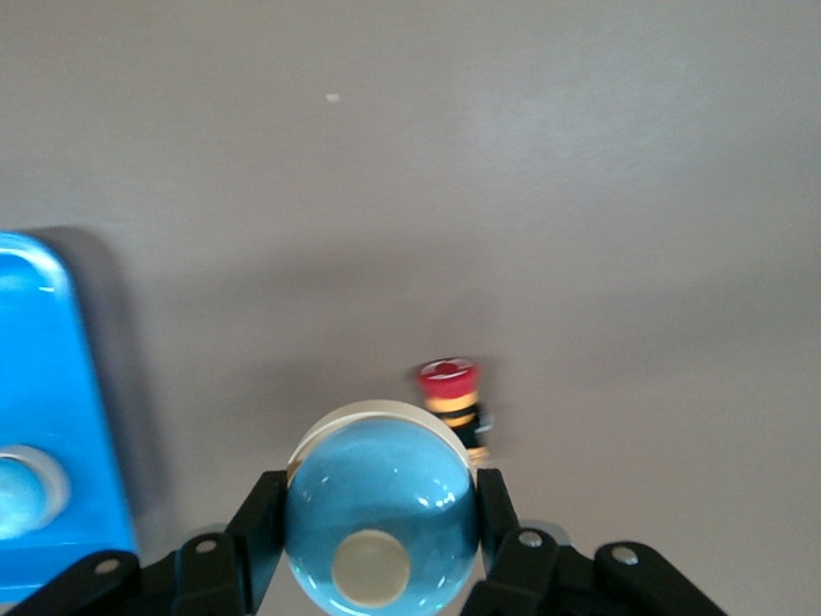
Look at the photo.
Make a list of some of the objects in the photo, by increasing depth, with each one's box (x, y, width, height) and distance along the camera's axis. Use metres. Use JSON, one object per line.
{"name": "red and black figurine", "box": [417, 357, 70, 108], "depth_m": 0.310}
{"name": "blue plastic tray", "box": [0, 232, 136, 371], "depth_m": 0.353}

